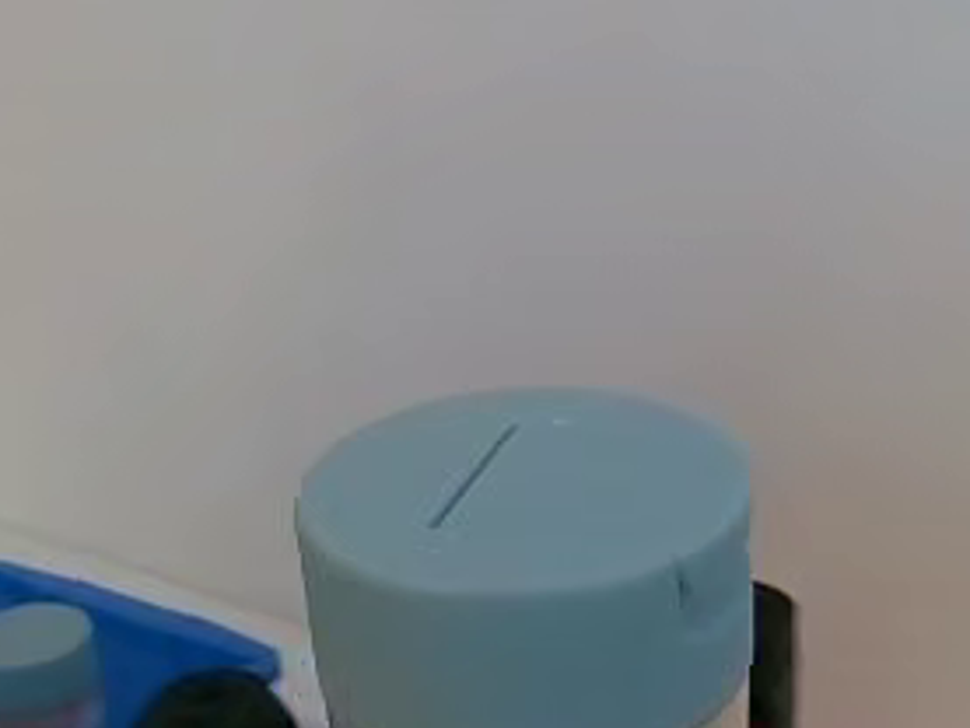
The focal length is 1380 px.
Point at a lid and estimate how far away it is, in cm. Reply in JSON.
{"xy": [530, 554], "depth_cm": 12.5}
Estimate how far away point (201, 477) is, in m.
0.700
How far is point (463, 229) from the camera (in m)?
0.559
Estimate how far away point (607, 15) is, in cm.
49.4
